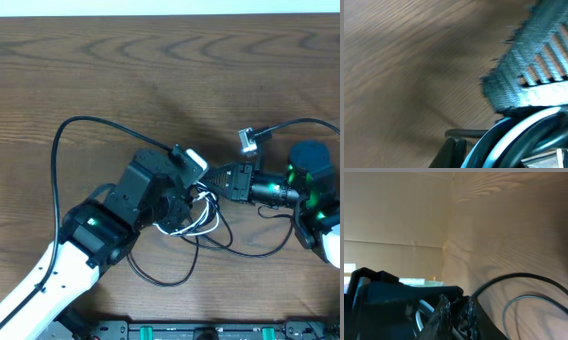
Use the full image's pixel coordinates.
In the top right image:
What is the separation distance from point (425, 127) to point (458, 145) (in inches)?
7.64

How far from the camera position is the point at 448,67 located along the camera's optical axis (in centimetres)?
28.8

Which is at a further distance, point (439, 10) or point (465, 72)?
point (439, 10)

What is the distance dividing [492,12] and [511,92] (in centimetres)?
26.3

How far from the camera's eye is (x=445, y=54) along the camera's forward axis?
294mm

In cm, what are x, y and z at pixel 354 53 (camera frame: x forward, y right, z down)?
(31.4, -15.8, -4.9)

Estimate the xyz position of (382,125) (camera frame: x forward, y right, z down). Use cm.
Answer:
(27.6, -10.1, 5.8)

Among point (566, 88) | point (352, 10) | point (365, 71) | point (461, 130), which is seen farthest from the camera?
point (352, 10)

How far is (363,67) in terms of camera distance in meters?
0.30

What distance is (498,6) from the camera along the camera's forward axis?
30.7cm

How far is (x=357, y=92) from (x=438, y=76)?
121 millimetres

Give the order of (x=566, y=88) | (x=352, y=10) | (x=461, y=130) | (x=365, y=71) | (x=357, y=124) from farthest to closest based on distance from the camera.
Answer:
(x=352, y=10) → (x=365, y=71) → (x=357, y=124) → (x=461, y=130) → (x=566, y=88)

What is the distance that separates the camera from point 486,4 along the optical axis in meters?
0.31

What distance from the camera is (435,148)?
25.8 centimetres

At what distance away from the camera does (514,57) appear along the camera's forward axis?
0.241 ft

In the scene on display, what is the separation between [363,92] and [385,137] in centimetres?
7.7

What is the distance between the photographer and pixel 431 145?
0.26 meters

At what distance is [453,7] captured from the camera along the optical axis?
317mm

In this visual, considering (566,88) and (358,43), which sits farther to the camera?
(358,43)

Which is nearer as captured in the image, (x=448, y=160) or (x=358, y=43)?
(x=448, y=160)

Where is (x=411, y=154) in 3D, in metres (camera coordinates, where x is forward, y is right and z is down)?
(0.260, -0.058, 0.093)

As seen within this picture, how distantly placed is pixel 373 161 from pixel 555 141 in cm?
25.0

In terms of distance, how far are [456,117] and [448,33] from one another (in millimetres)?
134
